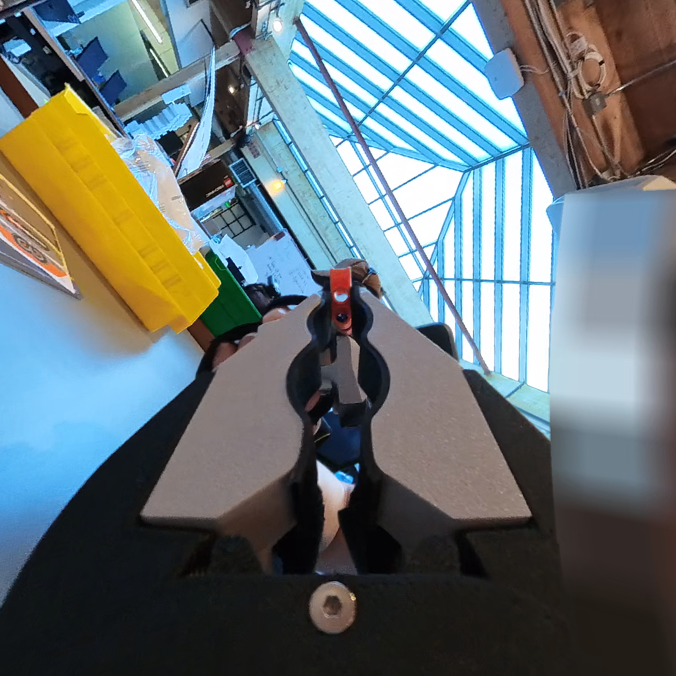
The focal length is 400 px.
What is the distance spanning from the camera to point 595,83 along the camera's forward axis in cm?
242.2

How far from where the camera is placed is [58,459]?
0.221 m

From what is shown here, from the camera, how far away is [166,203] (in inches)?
24.90

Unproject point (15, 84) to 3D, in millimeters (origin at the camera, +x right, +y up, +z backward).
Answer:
(-559, 440, -693)

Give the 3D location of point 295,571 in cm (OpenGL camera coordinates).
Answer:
(-2.8, -15.4, -26.7)

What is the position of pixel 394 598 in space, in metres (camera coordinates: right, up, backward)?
(0.007, -0.033, -0.051)

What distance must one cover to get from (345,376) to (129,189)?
424mm

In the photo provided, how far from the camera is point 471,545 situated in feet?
0.199

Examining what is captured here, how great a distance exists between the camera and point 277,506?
7.0cm

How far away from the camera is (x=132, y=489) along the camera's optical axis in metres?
0.070

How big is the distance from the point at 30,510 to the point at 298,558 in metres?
0.157

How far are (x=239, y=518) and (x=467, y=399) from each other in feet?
0.170

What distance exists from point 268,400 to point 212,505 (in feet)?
0.084

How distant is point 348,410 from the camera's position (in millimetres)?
234

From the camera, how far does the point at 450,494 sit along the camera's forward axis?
0.222 feet

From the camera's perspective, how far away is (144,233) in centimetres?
49.1
